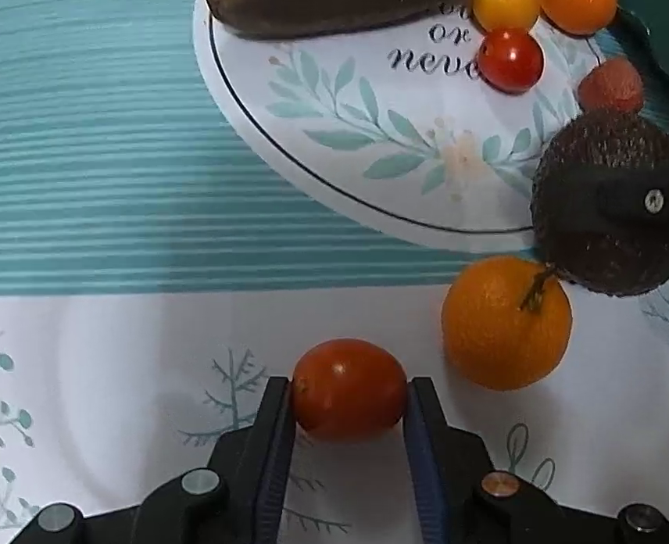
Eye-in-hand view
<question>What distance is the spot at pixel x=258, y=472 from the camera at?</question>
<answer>7.8 cm</answer>
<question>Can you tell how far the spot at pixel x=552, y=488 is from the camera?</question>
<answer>14.1 cm</answer>
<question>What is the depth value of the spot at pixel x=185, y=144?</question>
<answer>14.7 cm</answer>
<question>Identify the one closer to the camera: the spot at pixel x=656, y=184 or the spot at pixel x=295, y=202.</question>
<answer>the spot at pixel x=656, y=184</answer>
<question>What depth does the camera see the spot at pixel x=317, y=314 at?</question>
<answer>14.1 cm</answer>
